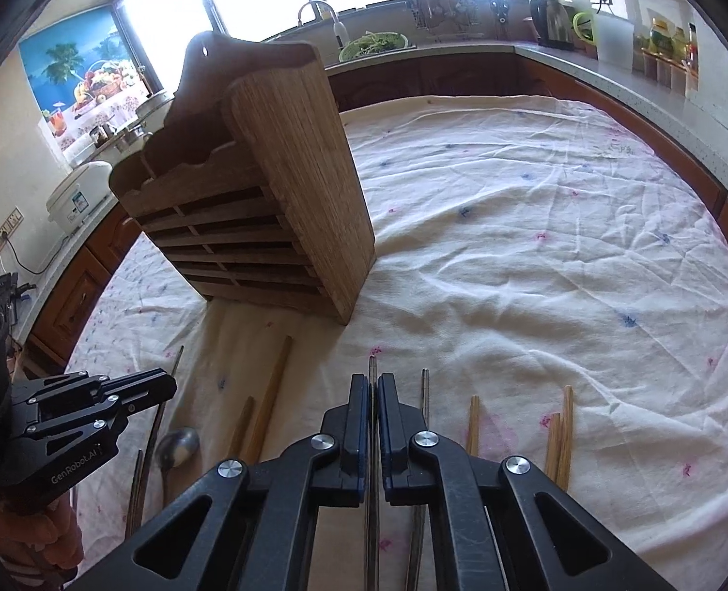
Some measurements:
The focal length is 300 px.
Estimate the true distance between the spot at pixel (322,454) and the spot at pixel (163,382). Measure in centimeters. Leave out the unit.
15.0
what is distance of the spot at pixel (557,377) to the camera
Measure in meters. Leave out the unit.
0.117
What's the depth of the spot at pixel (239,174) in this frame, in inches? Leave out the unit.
4.1
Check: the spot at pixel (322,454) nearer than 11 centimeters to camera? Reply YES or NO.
YES
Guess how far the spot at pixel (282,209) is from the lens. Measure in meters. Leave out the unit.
0.113
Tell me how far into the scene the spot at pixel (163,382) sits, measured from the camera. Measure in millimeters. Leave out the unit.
156
